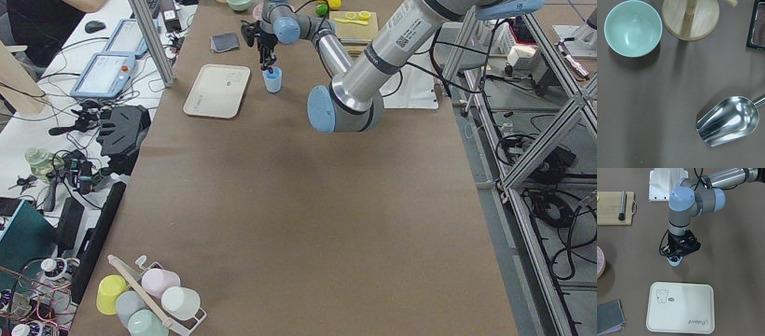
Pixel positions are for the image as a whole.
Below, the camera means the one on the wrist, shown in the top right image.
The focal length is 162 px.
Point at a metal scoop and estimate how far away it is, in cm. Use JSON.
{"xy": [729, 121], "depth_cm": 38.9}
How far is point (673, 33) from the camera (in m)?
0.42
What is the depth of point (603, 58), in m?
0.42
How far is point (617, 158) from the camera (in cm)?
41.0
